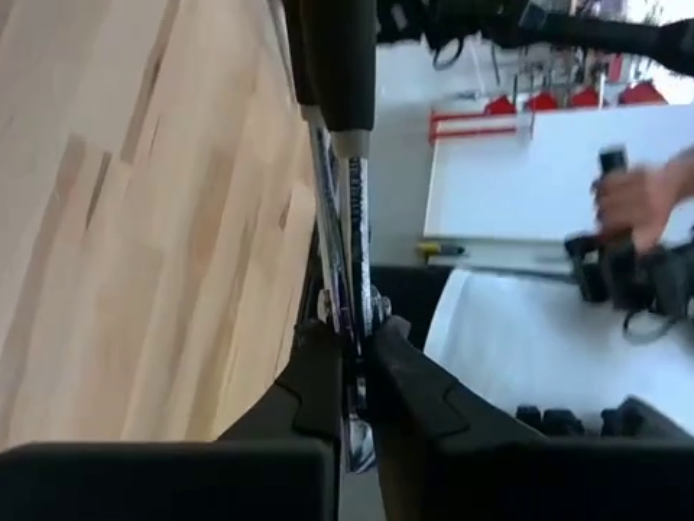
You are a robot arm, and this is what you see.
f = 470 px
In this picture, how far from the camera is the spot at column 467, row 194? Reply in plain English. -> About 3617 mm from the camera.
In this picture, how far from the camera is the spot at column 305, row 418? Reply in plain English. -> About 63 mm from the camera.
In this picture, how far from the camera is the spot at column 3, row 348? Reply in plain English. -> About 215 mm from the camera.
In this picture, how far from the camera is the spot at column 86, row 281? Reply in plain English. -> About 254 mm from the camera.
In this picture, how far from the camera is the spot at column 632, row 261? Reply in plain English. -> About 539 mm from the camera.
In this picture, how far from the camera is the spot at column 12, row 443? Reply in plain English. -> About 222 mm from the camera.
